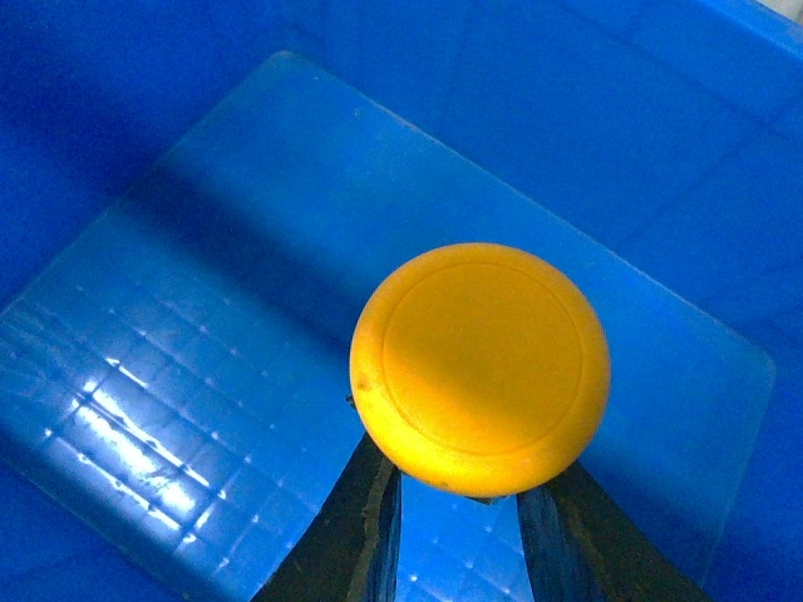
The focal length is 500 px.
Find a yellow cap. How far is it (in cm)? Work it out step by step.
Location: (481, 364)
Endpoints: (350, 369), (609, 369)
Size in the image = 609 - 350 = 259 px
Real size ≈ 3.8 cm
Distance from the camera = focal length · real size / size in the image = 500 · 3.8 / 259 = 7.3 cm
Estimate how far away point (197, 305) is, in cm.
28.4
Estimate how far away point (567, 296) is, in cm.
7.5
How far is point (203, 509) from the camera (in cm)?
25.1
